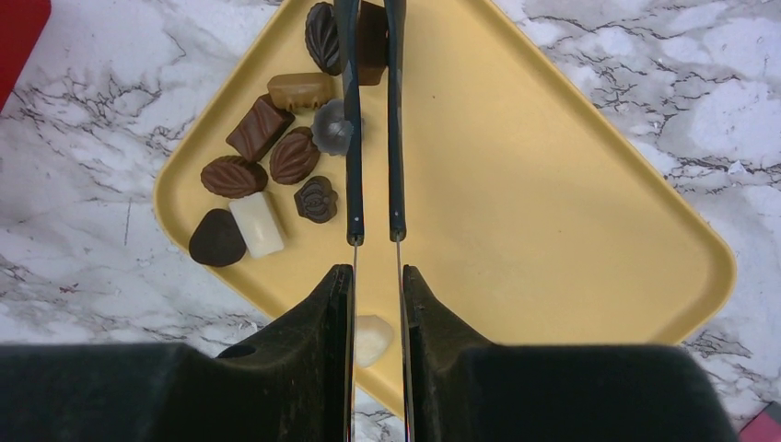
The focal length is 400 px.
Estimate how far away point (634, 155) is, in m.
0.221
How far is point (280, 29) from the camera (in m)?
0.217
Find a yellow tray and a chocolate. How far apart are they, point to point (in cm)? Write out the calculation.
Yellow tray: at (553, 203), depth ≈ 24.0 cm
Chocolate: at (277, 175), depth ≈ 22.6 cm
Difference in the image plane ≈ 16.2 cm
Depth difference = 24.0 − 22.6 = 1.4 cm
Total distance = √(difference in the image plane² + depth difference²) = √(16.2² + 1.4²) = 16.3 cm
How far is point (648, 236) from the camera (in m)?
0.243
